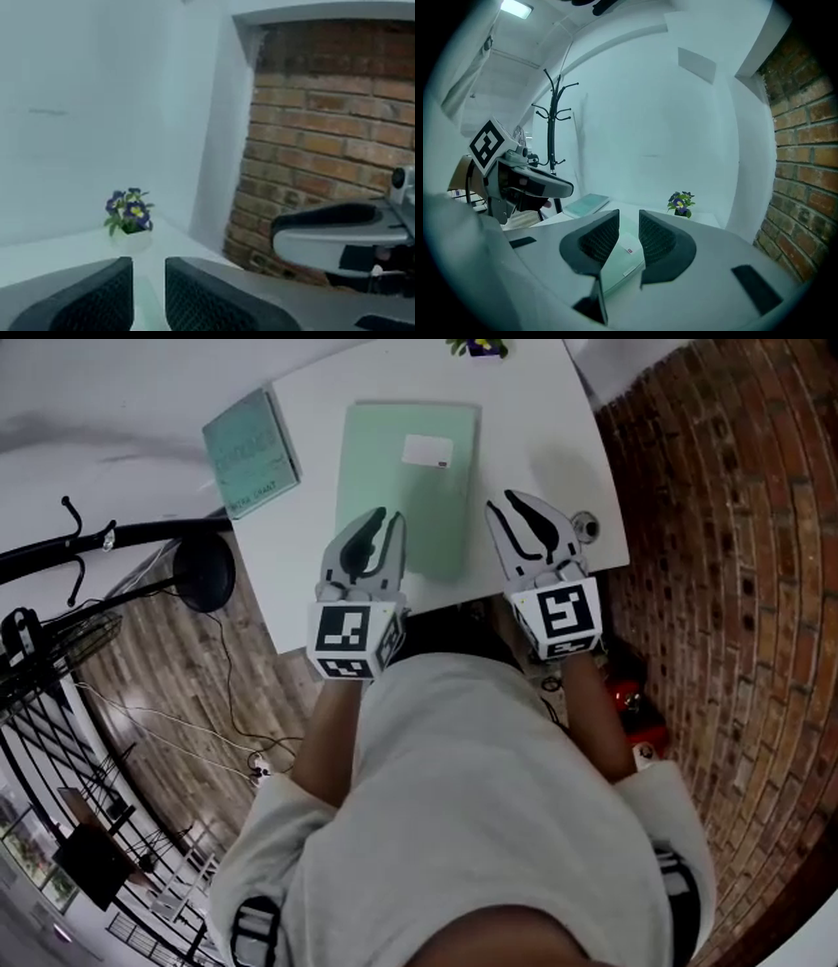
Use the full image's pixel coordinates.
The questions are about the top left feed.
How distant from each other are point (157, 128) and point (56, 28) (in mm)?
385

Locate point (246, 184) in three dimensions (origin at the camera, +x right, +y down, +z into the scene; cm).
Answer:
(13.0, 6.3, 76.4)

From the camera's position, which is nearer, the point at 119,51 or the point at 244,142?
the point at 119,51

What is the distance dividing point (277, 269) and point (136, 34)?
0.820 meters

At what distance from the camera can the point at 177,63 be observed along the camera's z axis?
632 millimetres

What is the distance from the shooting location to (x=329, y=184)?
624mm

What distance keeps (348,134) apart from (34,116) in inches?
30.35

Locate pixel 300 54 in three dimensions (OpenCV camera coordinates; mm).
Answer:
(295, -326, 638)

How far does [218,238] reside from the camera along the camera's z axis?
0.819m

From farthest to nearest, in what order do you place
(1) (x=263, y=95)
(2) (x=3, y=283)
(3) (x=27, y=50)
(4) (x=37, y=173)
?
(1) (x=263, y=95), (4) (x=37, y=173), (3) (x=27, y=50), (2) (x=3, y=283)

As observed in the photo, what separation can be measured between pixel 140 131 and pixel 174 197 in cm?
22.6

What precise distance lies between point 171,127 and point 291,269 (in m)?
0.578

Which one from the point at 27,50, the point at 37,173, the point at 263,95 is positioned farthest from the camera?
the point at 263,95

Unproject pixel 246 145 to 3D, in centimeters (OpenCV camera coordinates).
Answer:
(13.0, -6.7, 75.6)

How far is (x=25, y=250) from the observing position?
1.161 feet

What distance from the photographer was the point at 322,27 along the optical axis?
1.924ft

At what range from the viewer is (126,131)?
55.1 centimetres

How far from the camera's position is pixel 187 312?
9.0cm

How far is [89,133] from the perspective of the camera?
0.464 meters

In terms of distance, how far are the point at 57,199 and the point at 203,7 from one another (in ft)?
2.177

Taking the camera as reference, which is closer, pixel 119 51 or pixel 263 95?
pixel 119 51

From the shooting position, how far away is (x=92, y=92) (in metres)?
0.446

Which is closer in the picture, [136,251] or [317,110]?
[136,251]
